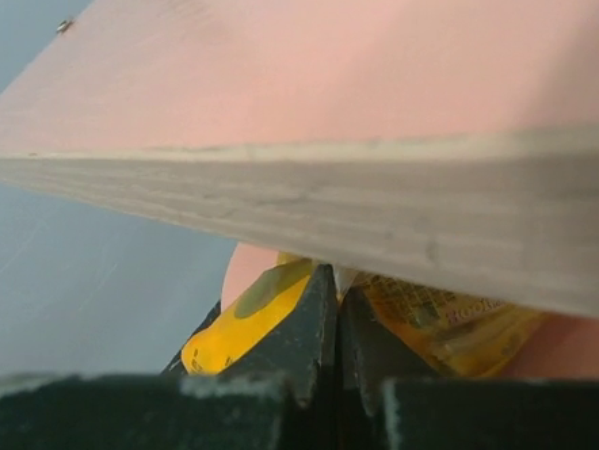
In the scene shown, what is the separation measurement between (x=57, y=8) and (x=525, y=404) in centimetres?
68.3

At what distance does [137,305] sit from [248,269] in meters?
0.427

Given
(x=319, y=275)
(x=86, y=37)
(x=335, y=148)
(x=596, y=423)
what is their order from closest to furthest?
(x=596, y=423) → (x=335, y=148) → (x=319, y=275) → (x=86, y=37)

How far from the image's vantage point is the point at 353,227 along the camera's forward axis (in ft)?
0.243

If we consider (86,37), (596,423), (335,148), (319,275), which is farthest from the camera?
(86,37)

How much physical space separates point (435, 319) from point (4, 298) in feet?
2.065

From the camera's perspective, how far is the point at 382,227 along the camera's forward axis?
7.0cm

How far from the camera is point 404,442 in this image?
32mm

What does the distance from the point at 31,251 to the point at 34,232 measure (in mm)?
23

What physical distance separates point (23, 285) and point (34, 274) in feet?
0.055

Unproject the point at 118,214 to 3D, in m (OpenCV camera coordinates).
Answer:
(-0.226, -0.013, 0.686)

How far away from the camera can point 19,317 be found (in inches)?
25.81

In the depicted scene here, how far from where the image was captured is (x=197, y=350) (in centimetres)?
15.9

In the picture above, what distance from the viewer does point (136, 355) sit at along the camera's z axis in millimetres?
739

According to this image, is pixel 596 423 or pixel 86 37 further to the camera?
pixel 86 37

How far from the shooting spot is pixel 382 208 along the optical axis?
0.216 feet

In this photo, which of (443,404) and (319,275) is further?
(319,275)

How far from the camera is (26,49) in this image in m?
0.598

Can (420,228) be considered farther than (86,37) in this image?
No

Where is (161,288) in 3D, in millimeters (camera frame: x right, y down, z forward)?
(-185, 85, 737)

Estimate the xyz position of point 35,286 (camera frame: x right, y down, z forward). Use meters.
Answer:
(-0.312, 0.073, 0.656)

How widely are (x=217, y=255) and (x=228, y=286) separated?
42.5 cm

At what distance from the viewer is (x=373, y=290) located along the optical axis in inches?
5.11
